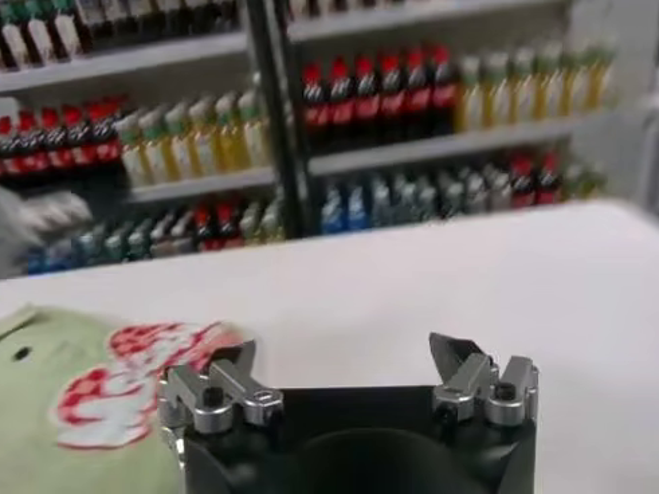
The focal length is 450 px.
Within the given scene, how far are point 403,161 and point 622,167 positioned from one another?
0.655m

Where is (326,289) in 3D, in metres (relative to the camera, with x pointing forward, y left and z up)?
(0.495, 0.003, -0.047)

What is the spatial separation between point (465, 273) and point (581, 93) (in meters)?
1.012

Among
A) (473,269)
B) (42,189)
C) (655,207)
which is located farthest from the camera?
(42,189)

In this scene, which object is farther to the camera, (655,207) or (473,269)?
(655,207)

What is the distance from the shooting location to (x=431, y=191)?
134.2cm

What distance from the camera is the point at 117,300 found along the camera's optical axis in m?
0.546

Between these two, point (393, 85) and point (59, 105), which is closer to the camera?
point (393, 85)

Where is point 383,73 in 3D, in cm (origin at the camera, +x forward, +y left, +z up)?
(122.6, -14.8, 47.8)

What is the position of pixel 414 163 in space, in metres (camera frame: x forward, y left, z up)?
(1.504, -0.286, 0.283)

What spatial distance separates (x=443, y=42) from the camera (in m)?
1.444

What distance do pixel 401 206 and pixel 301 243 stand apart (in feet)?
2.517

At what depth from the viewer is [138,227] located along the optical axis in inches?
57.51

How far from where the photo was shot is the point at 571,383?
0.322 meters

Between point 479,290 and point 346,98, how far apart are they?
918 millimetres

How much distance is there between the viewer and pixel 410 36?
4.684 feet

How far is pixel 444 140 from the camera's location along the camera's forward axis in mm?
1229

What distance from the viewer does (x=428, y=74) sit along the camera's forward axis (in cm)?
121.2

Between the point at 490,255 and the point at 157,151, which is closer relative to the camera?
the point at 490,255

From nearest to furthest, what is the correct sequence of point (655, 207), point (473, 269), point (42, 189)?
point (473, 269), point (655, 207), point (42, 189)

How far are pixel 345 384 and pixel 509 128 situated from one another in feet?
3.571

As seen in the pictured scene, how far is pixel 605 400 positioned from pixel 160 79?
155.0 cm

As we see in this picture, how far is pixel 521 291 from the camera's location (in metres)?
0.434
